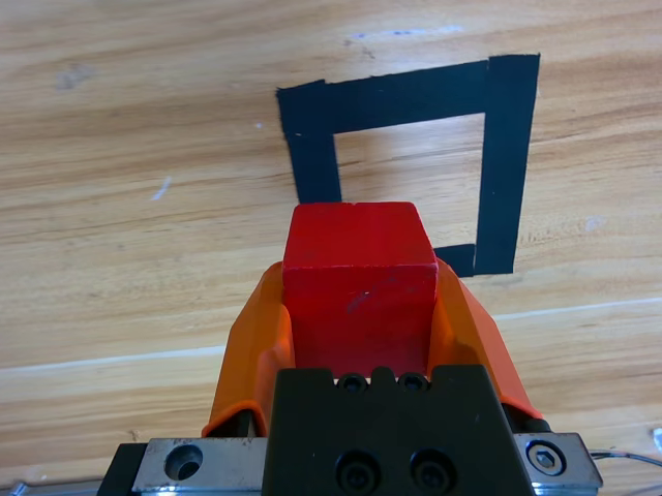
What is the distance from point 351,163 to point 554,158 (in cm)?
8.9

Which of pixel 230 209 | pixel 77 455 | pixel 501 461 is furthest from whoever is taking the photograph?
pixel 77 455

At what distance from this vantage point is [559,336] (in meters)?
0.230

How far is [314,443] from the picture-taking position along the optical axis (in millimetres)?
66

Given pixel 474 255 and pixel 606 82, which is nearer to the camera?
pixel 606 82

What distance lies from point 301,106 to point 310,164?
2.4 cm

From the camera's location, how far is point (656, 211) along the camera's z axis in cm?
19.0

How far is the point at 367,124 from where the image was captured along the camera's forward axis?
0.548 ft

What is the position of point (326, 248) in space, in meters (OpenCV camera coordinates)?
(-0.001, -0.001, 0.111)

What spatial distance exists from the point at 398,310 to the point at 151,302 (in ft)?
0.497

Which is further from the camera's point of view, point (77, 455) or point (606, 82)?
point (77, 455)

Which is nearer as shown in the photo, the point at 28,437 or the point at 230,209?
the point at 230,209

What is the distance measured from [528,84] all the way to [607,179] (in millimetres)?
61

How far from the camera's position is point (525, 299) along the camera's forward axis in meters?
0.216

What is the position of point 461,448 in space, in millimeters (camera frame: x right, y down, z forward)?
(21, 32, 65)

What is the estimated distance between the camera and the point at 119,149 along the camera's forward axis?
17.1 cm

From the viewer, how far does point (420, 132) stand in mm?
169

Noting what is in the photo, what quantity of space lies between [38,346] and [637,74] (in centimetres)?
31.9

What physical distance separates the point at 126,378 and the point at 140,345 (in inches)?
1.20

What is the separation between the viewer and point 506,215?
0.622 feet

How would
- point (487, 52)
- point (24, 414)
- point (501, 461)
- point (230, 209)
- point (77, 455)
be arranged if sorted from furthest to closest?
1. point (77, 455)
2. point (24, 414)
3. point (230, 209)
4. point (487, 52)
5. point (501, 461)

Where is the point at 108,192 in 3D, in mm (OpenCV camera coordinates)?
(-99, -26, 180)

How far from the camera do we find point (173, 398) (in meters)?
0.251
